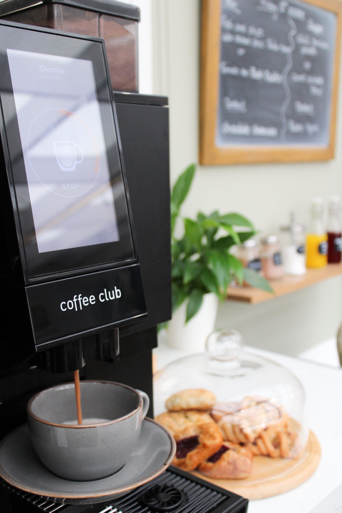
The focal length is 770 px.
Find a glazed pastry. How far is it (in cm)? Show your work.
Location: (250, 422)
Edges: (222, 432), (281, 410)
Span in the image = sqrt((281 - 222)^2 + (432 - 410)^2) = 63 px
True span ≈ 9.6 cm
Distance = focal length * true span / span in the image = 770 * 9.6 / 63 = 117.3 cm
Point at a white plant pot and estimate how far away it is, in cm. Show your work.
Location: (194, 326)
Edges: (174, 348), (217, 296)
Span in the image = sqrt((217 - 174)^2 + (348 - 296)^2) = 67 px
True span ≈ 15.1 cm
Distance = focal length * true span / span in the image = 770 * 15.1 / 67 = 173.5 cm
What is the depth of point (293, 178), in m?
2.46
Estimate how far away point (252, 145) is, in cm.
219.0
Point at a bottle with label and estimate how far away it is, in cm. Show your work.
Location: (317, 237)
Edges: (316, 268), (317, 197)
Span in the image = sqrt((317 - 316)^2 + (268 - 197)^2) = 71 px
True span ≈ 22.2 cm
Distance = focal length * true span / span in the image = 770 * 22.2 / 71 = 240.8 cm
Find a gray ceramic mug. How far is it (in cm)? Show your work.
Location: (91, 437)
Edges: (31, 440), (145, 414)
Span in the image = sqrt((145 - 31)^2 + (440 - 414)^2) = 117 px
True span ≈ 13.5 cm
Distance = focal length * true span / span in the image = 770 * 13.5 / 117 = 88.8 cm
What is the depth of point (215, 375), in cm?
125.9
